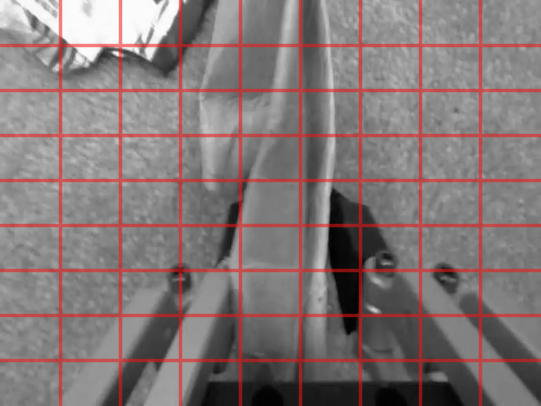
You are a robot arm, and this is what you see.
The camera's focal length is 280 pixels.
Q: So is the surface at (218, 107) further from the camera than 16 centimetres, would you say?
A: No
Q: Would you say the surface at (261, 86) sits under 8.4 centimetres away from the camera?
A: No
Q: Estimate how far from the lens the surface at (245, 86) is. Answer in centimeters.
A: 12.6 centimetres
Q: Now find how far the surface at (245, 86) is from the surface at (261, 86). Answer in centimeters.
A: 0.8 centimetres
